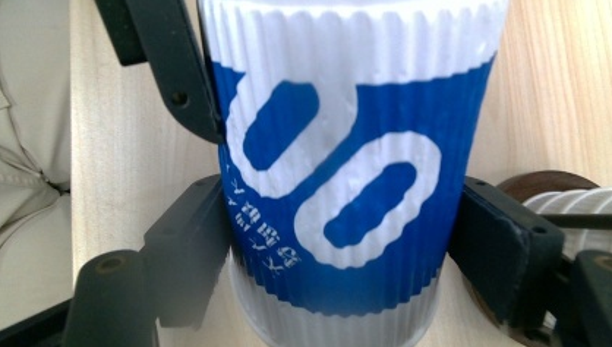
Give the depth of the spot at (138, 13) relative to the camera. Roughly 2.2 inches.
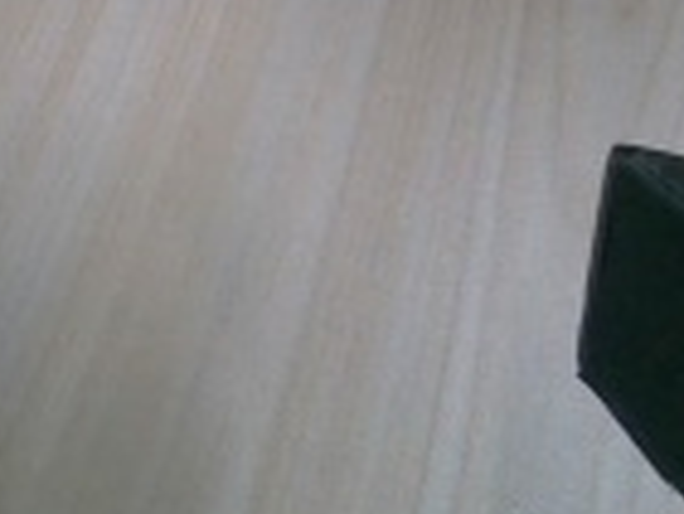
Give the depth of the spot at (603, 12) relative to the camera. Roughly 7.1 inches.
